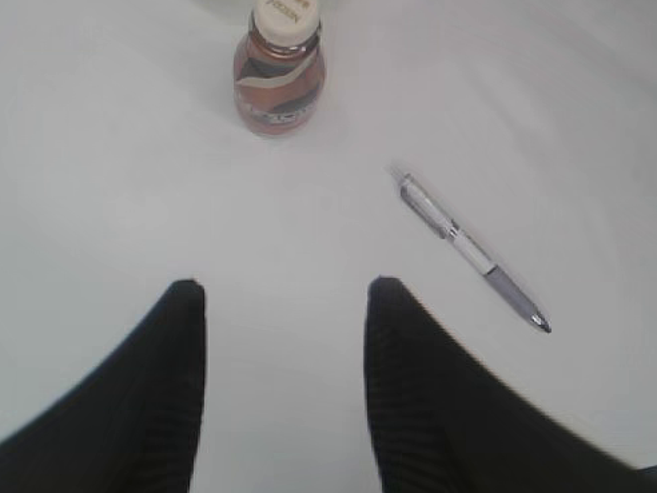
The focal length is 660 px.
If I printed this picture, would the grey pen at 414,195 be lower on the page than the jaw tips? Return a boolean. False.
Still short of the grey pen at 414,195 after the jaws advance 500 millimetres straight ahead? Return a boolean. False
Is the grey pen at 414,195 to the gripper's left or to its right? Right.
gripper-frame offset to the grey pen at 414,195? 93 millimetres to the right, 118 millimetres down, 313 millimetres forward.
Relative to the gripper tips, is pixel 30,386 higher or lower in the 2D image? Lower.
